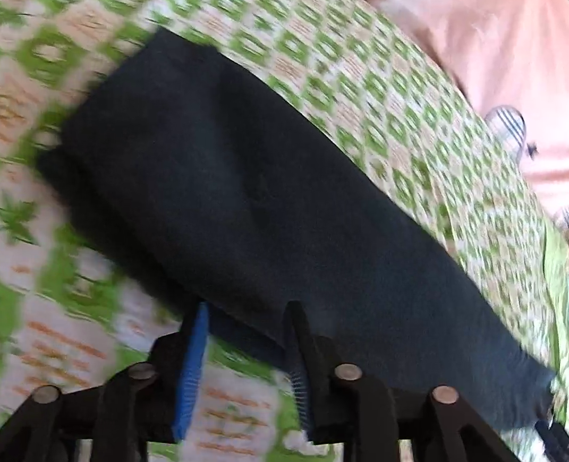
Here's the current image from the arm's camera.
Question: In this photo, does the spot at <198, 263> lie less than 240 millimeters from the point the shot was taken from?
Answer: yes

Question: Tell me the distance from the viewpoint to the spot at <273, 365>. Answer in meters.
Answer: 0.152

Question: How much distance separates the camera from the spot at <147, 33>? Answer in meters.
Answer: 0.192

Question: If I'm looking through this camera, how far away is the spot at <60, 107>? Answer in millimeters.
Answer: 134

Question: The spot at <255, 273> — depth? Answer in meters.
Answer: 0.142

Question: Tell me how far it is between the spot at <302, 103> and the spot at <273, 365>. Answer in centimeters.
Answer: 22.0

